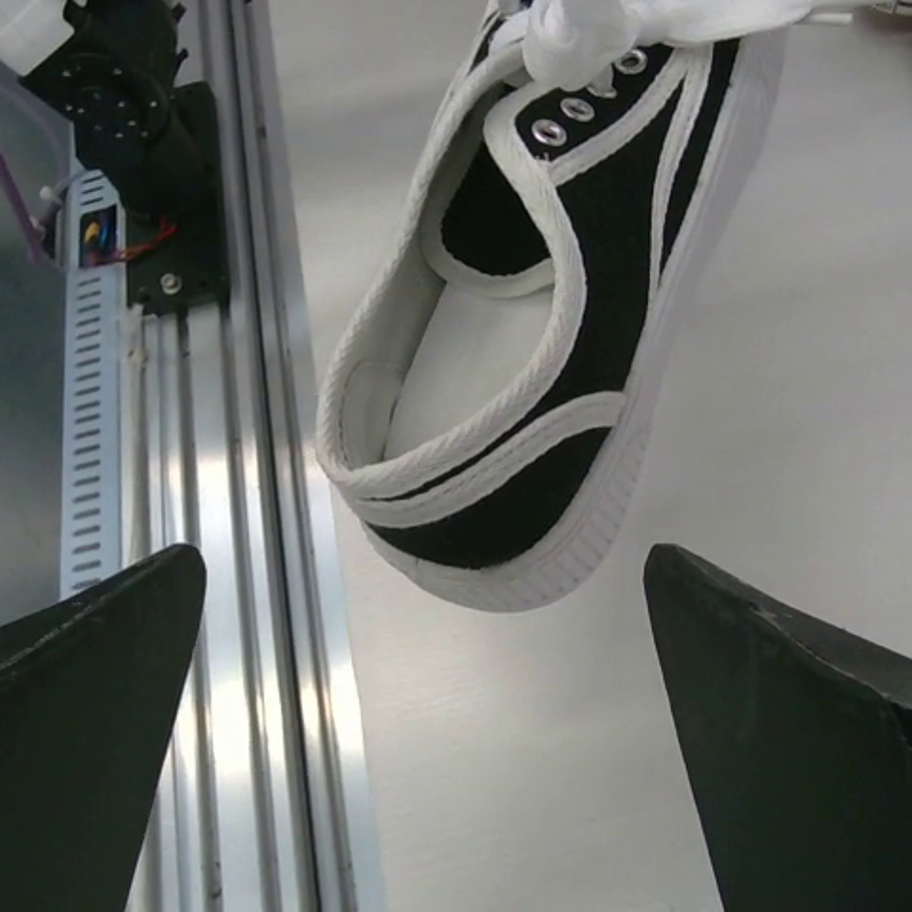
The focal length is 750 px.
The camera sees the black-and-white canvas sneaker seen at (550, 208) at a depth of seventeen centimetres.
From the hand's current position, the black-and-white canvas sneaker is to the right.
